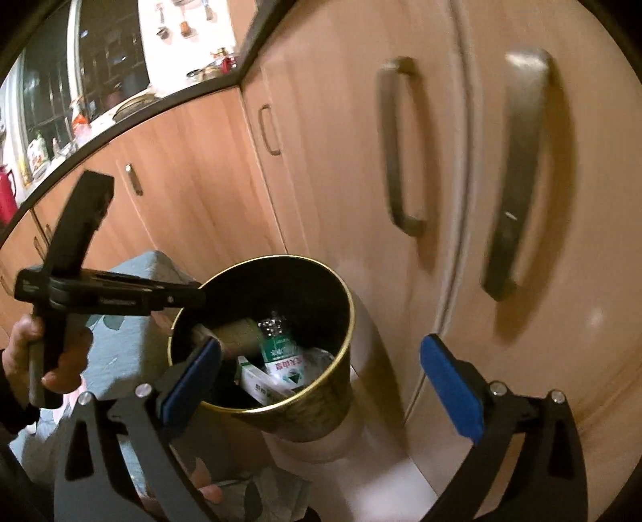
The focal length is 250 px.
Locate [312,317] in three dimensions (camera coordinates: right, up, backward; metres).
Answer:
(-0.015, -0.079, -0.381)

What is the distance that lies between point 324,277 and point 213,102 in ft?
1.948

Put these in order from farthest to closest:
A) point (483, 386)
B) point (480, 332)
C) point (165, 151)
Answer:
point (165, 151)
point (480, 332)
point (483, 386)

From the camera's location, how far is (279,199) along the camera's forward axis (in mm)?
610

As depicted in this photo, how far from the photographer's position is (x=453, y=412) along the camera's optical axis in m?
0.071

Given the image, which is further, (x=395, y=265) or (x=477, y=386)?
(x=395, y=265)

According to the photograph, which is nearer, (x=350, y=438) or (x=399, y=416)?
(x=399, y=416)

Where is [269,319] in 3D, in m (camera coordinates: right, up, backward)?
(-0.088, -0.087, -0.400)

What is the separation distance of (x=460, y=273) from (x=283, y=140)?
1.114 feet

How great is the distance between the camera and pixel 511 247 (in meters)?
0.073

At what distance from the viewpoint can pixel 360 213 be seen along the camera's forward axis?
0.219m

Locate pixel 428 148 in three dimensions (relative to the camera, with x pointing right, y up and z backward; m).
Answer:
(0.054, 0.061, -0.108)

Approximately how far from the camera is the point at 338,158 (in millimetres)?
213

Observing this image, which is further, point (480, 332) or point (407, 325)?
point (407, 325)

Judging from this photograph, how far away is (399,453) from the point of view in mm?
360

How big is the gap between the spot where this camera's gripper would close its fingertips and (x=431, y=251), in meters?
0.082

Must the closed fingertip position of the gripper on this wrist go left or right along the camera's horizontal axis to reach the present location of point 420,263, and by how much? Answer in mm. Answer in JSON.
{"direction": "right", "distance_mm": 66}

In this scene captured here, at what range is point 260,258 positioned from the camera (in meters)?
0.366

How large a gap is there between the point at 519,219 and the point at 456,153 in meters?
0.044

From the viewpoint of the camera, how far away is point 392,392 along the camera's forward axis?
329 mm

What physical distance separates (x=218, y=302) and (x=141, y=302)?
0.225 metres

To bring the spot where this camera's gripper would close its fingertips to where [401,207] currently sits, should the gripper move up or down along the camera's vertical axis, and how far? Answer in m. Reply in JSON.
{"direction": "up", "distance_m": 0.068}

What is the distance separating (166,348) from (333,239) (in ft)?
0.914

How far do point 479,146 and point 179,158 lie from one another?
72.4 centimetres

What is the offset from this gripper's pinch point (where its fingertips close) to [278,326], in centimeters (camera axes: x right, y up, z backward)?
(-7.2, -6.0, -26.3)

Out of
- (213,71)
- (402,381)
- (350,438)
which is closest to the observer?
(402,381)

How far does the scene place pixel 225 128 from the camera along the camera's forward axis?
58.2 cm
